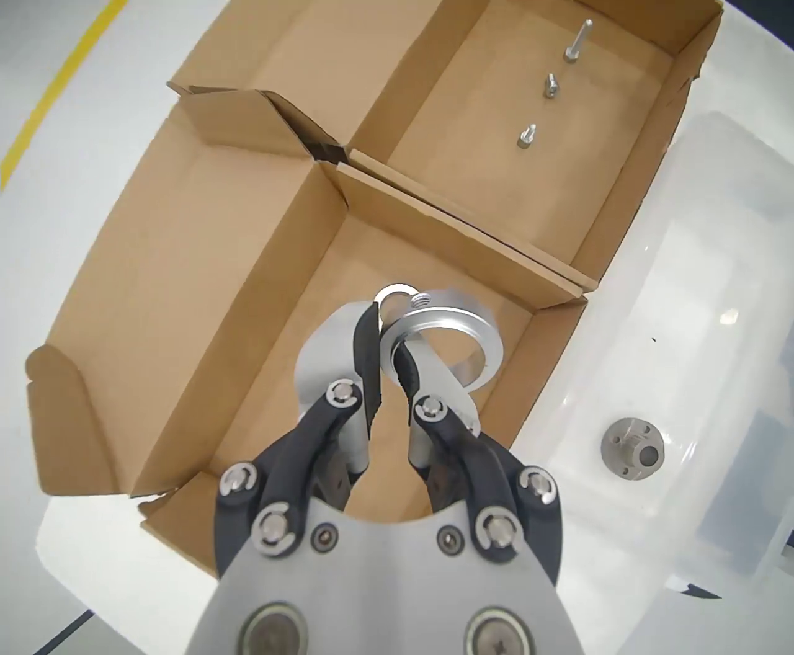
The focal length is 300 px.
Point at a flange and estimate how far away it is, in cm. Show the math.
Location: (631, 448)
Edges: (632, 417), (632, 481)
Span in the image = 481 − 417 = 64 px
Real span ≈ 5.6 cm
Depth = focal length × real span / span in the image = 300 × 5.6 / 64 = 26.2 cm
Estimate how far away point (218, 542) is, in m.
0.06
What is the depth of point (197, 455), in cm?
26.3
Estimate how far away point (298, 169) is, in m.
0.23
